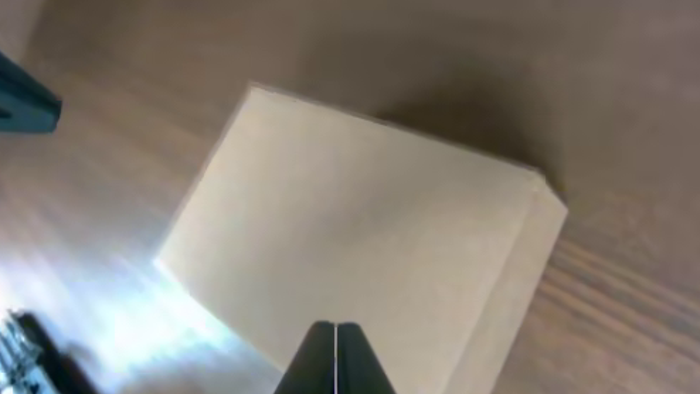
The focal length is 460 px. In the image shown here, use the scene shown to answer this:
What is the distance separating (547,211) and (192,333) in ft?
1.126

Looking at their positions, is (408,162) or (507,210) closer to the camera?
(507,210)

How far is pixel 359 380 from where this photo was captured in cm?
7.0

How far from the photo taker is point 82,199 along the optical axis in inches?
23.07

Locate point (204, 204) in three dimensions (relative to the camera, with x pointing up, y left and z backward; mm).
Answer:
(-5, 98, -309)

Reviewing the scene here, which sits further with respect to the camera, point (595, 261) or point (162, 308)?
point (162, 308)

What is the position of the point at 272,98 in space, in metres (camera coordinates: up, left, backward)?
(0.064, 0.050, -0.294)

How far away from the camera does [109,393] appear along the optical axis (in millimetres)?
487

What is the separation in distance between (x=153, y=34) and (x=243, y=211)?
1.314 feet

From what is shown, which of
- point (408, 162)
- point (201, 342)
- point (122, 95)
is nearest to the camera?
point (408, 162)

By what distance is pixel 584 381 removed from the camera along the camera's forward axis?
26.7 cm

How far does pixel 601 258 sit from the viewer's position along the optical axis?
0.893 feet

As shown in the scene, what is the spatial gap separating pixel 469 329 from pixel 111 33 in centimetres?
64.7

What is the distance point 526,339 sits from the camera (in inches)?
11.27

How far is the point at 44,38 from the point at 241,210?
27.56 inches

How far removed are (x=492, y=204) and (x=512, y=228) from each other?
13mm

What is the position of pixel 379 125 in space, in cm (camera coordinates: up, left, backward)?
(3.9, -1.6, -24.7)

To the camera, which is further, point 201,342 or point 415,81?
point 201,342

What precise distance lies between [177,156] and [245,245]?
26.1 cm

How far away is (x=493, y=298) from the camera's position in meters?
0.212

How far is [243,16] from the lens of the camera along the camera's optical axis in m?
0.482

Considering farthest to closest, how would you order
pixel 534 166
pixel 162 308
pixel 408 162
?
pixel 162 308 → pixel 534 166 → pixel 408 162

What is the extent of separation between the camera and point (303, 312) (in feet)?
0.825
